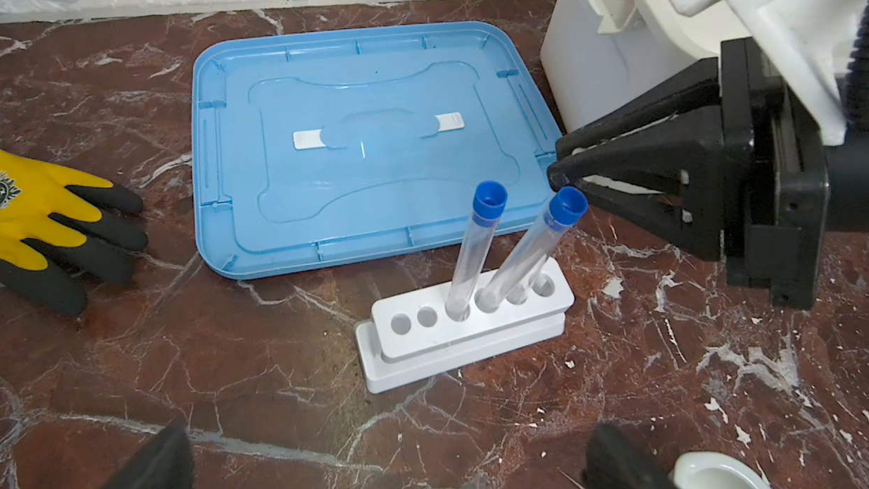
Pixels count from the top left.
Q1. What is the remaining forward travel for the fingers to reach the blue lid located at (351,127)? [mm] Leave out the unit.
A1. 365

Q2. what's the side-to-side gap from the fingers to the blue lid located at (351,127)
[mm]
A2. left 30

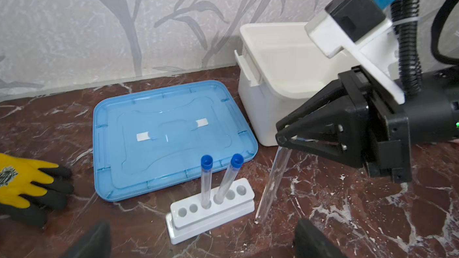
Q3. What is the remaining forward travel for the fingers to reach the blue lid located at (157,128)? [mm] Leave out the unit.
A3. 369

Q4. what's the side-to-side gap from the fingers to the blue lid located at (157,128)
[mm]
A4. left 99

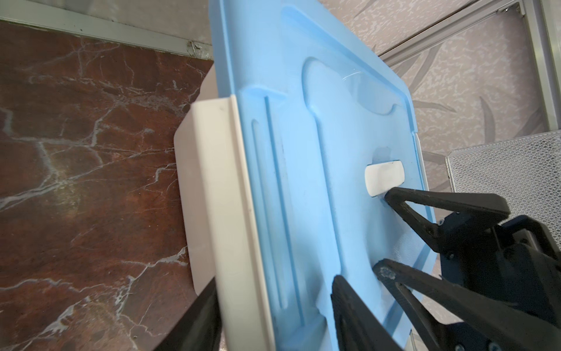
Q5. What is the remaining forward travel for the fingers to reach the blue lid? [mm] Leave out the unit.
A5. 68

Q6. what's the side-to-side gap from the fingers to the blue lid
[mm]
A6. right 31

